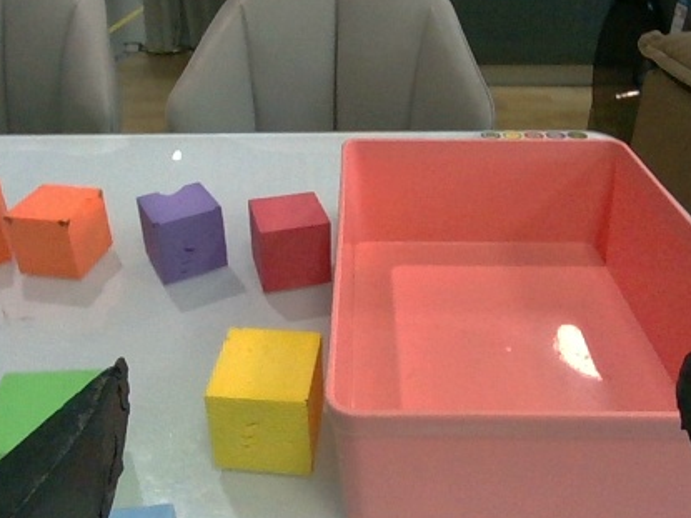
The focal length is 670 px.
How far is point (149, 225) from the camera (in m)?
0.57
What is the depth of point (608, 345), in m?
0.50
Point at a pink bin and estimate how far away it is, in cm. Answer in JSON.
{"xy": [530, 288], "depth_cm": 56.4}
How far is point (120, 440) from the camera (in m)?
0.10
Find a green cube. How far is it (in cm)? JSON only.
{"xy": [27, 400], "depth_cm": 36.8}
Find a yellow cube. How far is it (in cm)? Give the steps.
Pixel: (263, 392)
Edge pixels: (259, 470), (268, 330)
Size in the image = sqrt((268 - 259)**2 + (470 - 330)**2) = 140 px
True size ~ 8.4 cm
Distance = focal length * true size / size in the image = 670 * 8.4 / 140 = 40.2 cm
